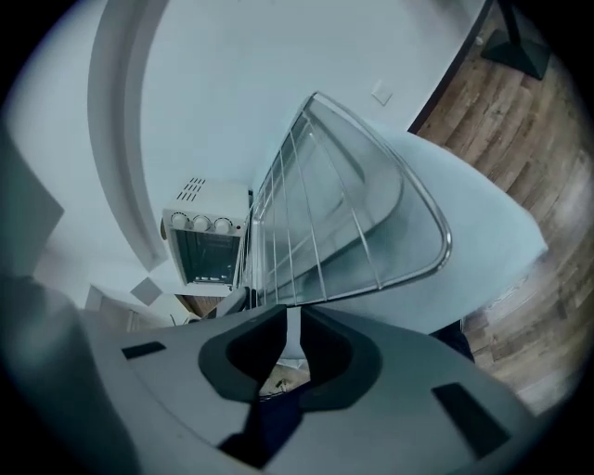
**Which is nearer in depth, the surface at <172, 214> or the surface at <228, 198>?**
the surface at <172, 214>

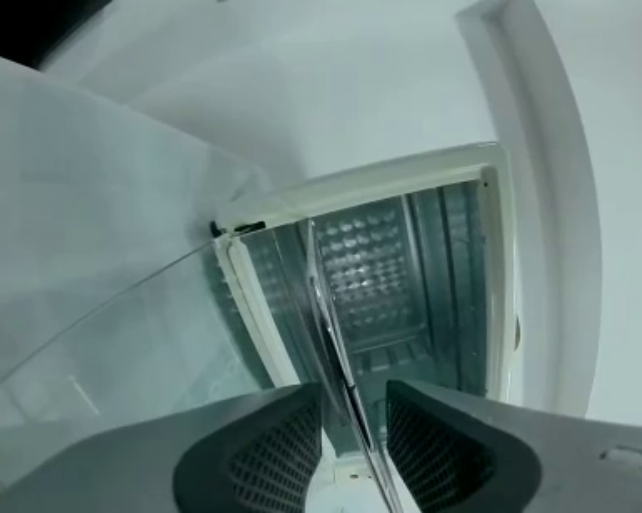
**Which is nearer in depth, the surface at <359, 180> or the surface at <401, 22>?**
the surface at <359, 180>

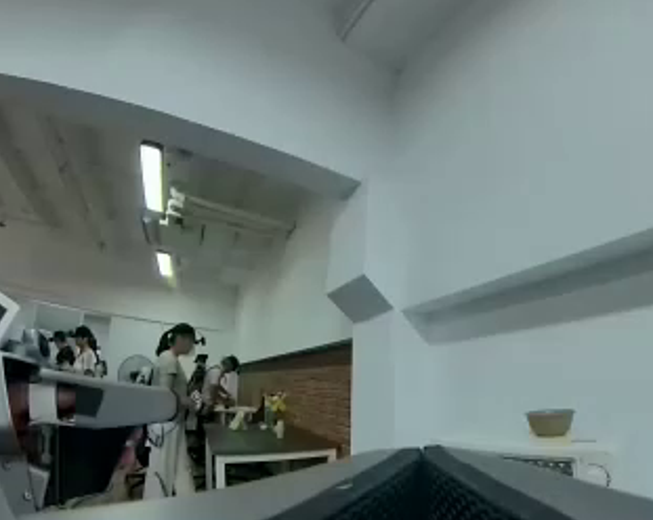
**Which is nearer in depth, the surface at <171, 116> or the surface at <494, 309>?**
the surface at <494, 309>

